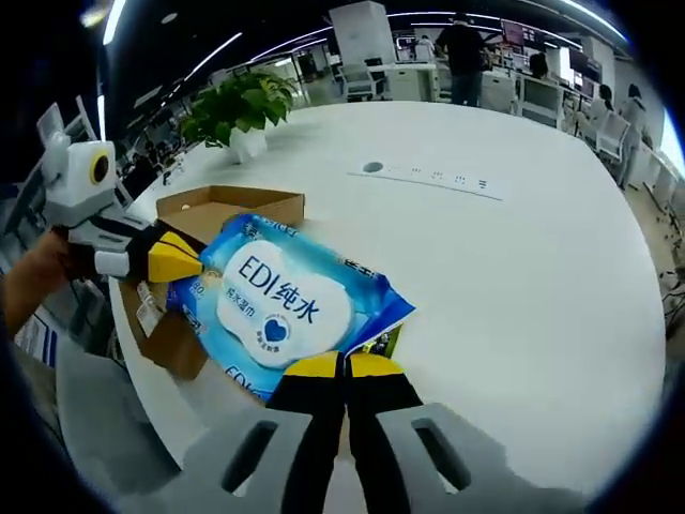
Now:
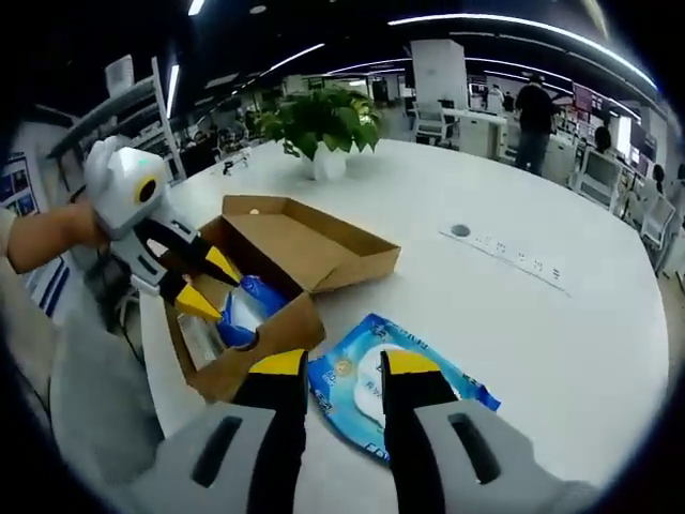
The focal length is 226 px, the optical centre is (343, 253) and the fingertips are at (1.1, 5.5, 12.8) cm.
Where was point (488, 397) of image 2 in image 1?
[392, 294]
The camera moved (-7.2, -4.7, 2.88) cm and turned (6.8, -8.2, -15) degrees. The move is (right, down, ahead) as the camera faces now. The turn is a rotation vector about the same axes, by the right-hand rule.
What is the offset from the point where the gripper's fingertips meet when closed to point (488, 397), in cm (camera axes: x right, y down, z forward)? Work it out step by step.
Match in image 1: (392, 294)
Lens distortion: too large to triangulate
Depth ≈ 14.3 cm
Right of the camera ≈ 13.3 cm
Down from the camera ≈ 13.3 cm
From the fingertips = (right, down, depth) - fingertips = (13.3, 13.3, 14.3) - (1.1, 5.5, 12.8) = (12.2, 7.8, 1.5) cm
Between the fingers? no
